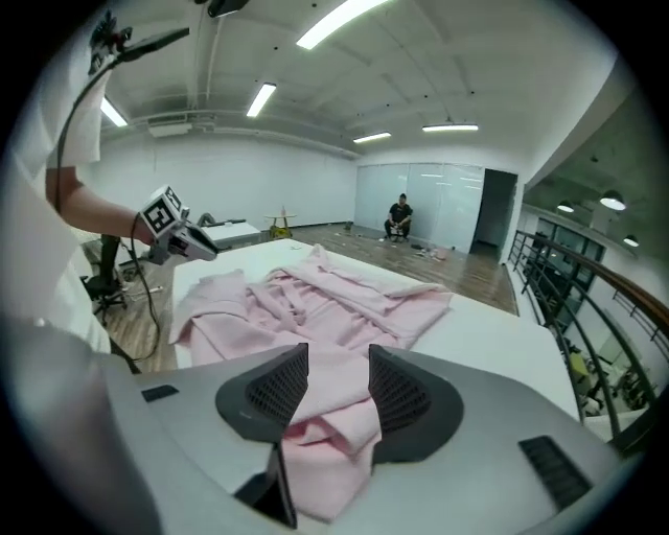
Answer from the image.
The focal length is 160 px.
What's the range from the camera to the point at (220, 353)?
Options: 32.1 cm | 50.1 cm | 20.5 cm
20.5 cm
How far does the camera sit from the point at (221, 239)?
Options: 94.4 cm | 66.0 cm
94.4 cm
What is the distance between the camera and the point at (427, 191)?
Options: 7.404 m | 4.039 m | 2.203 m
4.039 m
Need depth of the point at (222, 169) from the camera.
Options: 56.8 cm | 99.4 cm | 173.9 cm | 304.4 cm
304.4 cm
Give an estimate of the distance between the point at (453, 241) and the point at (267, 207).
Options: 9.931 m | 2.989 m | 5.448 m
5.448 m
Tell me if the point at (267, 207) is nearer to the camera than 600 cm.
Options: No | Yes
Yes
